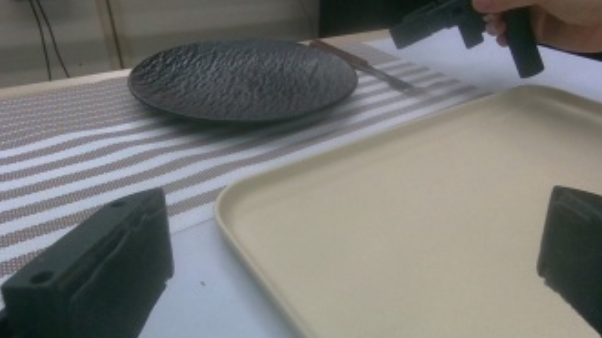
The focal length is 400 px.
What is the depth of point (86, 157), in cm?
28.0
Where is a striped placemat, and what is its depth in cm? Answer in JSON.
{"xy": [66, 148], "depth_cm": 28.9}
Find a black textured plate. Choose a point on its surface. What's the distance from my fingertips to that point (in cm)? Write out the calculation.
Where the fingertips would meet: pixel (348, 204), depth: about 11.4 cm
Black textured plate: pixel (222, 80), depth: about 38.9 cm
Forward = object depth - fingertip depth = 38.9 - 11.4 = 27.5 cm
Right of the fingertips: about -10.0 cm
Down from the fingertips: about -10.4 cm
Straight-line distance = sqrt(forward^2 + right^2 + down^2) = sqrt(27.5^2 + (-10.0)^2 + (-10.4)^2) = 31.1 cm
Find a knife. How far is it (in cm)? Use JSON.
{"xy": [406, 86], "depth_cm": 42.5}
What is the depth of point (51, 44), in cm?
123.7
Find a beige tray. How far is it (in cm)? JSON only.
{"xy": [382, 233], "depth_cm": 22.6}
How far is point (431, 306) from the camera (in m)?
0.186
